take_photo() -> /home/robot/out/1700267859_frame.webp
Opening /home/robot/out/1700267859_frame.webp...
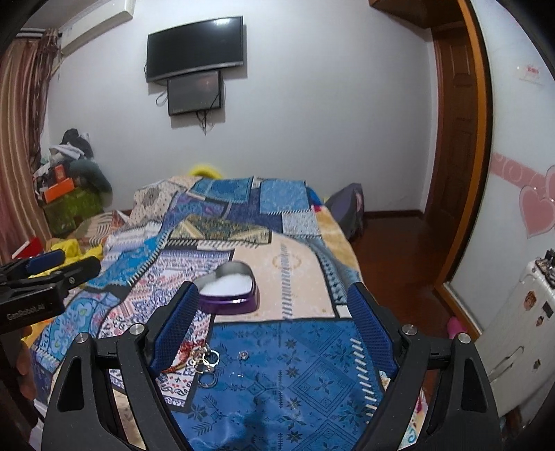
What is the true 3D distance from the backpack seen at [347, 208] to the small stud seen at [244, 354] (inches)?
54.7 inches.
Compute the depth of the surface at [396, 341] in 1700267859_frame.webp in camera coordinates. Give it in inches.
2.7 inches.
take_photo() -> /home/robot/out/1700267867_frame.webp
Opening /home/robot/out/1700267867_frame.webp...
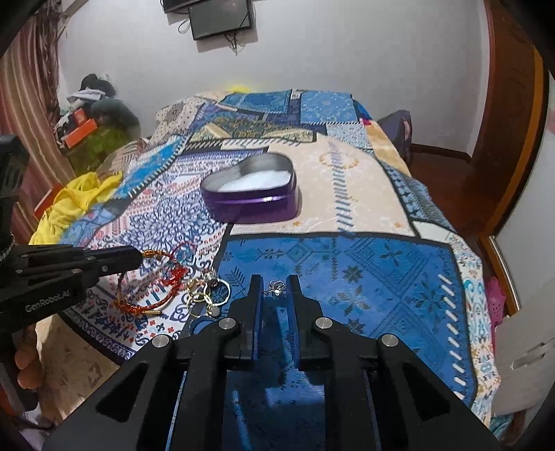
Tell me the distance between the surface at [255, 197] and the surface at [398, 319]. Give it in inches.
5.6 inches.
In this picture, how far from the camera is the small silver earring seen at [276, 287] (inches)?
5.5 inches.
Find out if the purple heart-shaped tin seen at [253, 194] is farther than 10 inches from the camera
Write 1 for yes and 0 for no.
0
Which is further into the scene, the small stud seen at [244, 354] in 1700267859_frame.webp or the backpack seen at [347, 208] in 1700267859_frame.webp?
The backpack.
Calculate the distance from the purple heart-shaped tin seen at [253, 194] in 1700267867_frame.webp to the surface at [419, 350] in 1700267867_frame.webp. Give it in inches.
6.6 inches.
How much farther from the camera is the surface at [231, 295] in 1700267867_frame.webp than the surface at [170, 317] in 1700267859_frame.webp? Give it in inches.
2.5 inches.
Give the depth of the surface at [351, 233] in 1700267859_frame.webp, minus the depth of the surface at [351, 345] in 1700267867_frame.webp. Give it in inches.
55.7 inches.
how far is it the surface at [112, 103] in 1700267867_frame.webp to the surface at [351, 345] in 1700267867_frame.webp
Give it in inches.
76.5 inches.
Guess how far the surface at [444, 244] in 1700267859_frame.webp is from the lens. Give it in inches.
56.2 inches.
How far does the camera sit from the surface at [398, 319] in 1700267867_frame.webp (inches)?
4.1 inches.
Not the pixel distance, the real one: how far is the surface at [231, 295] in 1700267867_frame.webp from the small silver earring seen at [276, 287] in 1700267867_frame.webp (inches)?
1.3 inches.
